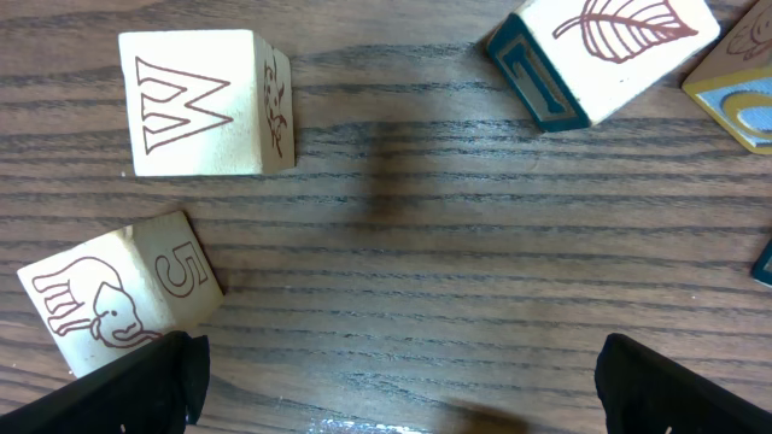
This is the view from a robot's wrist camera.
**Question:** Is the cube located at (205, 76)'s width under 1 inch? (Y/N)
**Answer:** N

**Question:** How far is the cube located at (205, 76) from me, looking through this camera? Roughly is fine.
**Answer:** 3 inches

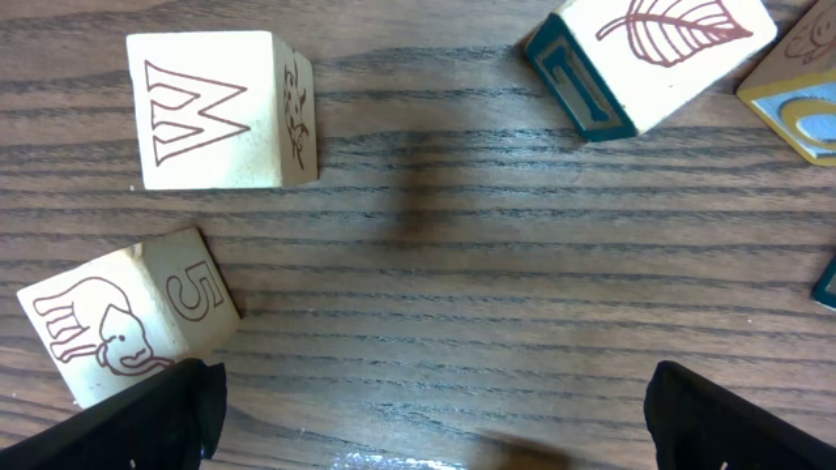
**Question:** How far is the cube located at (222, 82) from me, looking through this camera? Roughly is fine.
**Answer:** 3 inches

